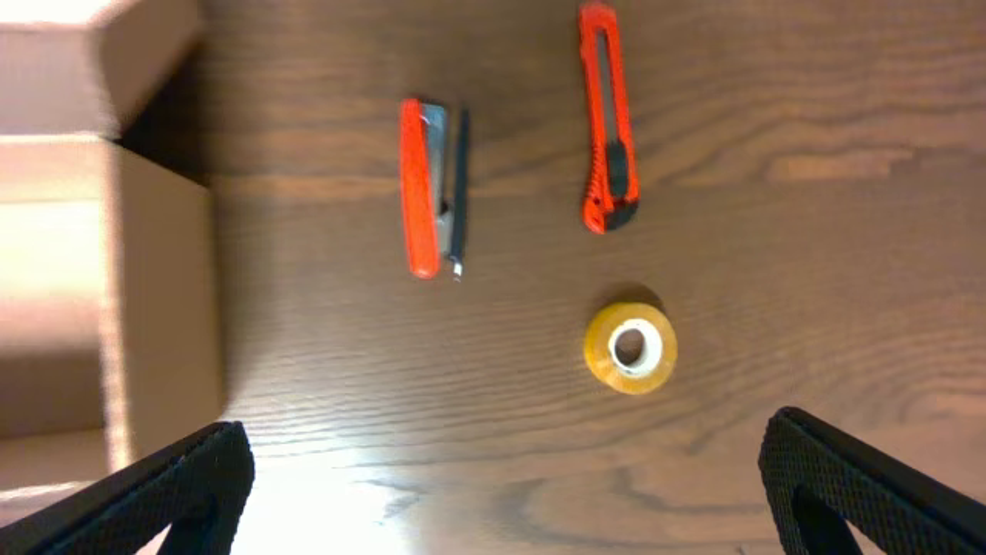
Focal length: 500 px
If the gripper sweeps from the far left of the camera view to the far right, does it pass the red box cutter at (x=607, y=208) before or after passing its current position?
After.

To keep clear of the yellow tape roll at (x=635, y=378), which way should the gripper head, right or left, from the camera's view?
Left.

